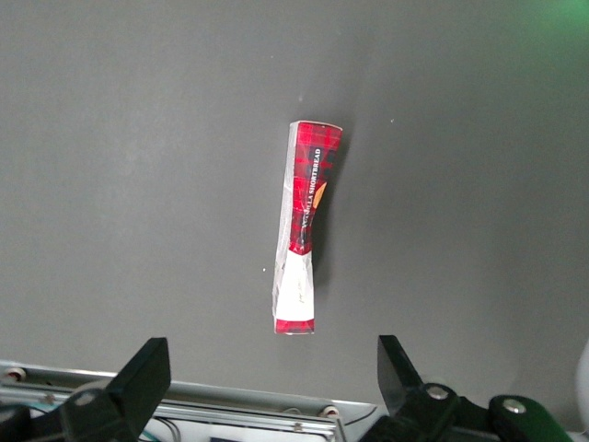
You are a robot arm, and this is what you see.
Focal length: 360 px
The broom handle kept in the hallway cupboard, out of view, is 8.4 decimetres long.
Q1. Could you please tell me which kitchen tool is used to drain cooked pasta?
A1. A colander

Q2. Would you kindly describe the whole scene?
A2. A slim red and white package with a tartan pattern and the word "shortbread" rests on a grey surface. Along the bottom edge are two black gripper fingers, with metal framing and some wires between them. There is a faint green glow in the top right corner.

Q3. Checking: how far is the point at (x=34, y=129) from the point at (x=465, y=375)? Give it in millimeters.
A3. 654 mm.

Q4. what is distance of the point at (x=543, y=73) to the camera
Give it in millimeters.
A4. 441 mm.

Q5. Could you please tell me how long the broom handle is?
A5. 8.4 decimetres

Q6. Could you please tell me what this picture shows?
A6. A long, narrow package with a red plaid pattern lies on a plain grey surface, with black gripper parts and metal hardware along the bottom edge.

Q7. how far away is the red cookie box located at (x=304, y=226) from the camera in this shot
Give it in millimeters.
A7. 328 mm.

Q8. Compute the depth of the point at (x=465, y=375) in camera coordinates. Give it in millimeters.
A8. 544 mm.

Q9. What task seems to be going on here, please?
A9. The gripper seems to be getting ready to pick up the package.

